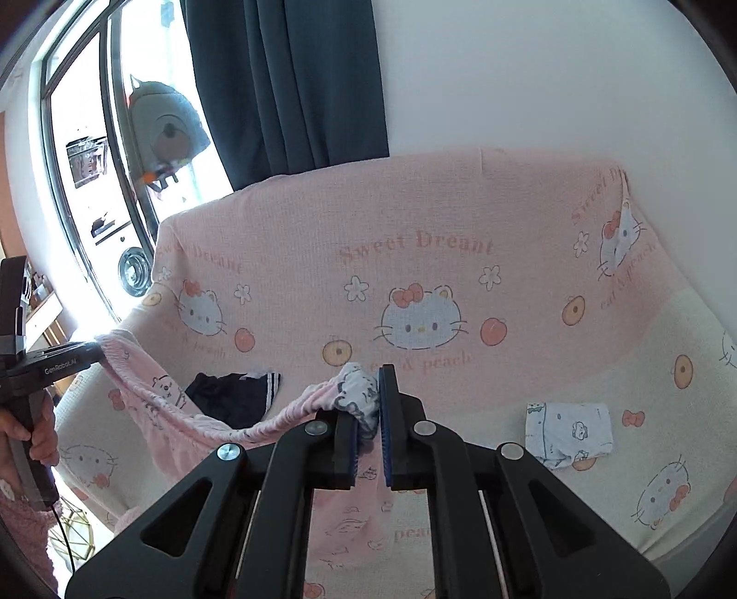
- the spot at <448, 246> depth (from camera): 530 mm
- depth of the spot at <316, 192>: 535 mm
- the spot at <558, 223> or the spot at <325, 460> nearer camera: the spot at <325, 460>
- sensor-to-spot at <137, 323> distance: 503 mm
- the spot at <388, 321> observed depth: 568 mm
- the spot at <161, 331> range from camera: 553 mm
